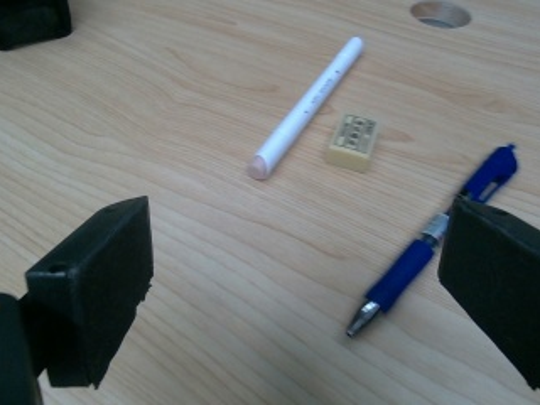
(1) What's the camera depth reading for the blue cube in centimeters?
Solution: not visible
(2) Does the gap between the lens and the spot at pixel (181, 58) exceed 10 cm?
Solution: yes
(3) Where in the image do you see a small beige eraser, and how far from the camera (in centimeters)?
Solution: (351, 140), 20.0 cm
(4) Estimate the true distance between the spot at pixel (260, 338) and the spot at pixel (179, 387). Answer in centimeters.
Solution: 3.5
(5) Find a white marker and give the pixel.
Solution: (309, 105)
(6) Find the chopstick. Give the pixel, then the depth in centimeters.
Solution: no chopstick in view
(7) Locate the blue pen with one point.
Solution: (429, 240)
